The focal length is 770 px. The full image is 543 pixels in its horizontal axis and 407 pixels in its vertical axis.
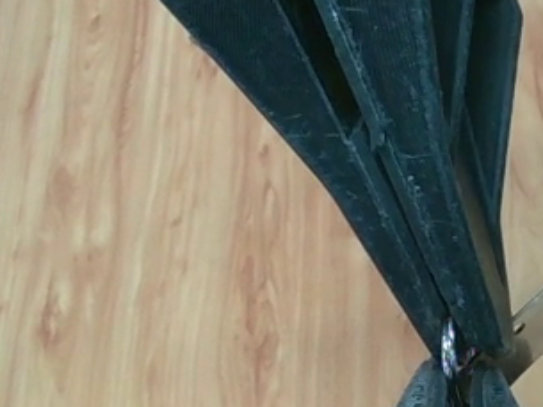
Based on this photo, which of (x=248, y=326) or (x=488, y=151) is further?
(x=248, y=326)

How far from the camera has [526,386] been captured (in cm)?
39.5

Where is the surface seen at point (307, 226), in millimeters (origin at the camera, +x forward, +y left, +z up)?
(525, -26, -16)

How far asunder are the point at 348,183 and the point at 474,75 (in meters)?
0.047

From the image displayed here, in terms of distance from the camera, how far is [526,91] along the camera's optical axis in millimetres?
472

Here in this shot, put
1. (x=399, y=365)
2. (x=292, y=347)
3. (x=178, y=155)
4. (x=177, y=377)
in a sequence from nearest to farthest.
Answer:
1. (x=399, y=365)
2. (x=292, y=347)
3. (x=177, y=377)
4. (x=178, y=155)

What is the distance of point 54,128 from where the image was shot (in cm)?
72.0

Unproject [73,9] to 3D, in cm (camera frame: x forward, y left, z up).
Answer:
(77.4, 16.7, 17.0)

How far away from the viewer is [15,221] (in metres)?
0.698

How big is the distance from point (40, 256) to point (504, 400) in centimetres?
58.9

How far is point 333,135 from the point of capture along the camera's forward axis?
0.123 meters

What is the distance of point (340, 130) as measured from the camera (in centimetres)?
12.2

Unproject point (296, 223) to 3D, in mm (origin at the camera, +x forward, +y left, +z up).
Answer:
(532, -19, -13)

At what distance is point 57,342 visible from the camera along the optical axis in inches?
24.19

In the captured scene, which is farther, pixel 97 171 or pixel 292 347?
pixel 97 171

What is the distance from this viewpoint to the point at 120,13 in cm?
73.5

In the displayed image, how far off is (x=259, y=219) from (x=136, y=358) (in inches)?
5.07

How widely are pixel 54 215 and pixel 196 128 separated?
14.1 cm

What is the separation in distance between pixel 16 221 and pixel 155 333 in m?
0.195

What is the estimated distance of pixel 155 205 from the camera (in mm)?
614

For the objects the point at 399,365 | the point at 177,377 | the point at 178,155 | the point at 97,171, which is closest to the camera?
the point at 399,365

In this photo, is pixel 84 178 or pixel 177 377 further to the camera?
pixel 84 178

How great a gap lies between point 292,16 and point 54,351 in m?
0.536
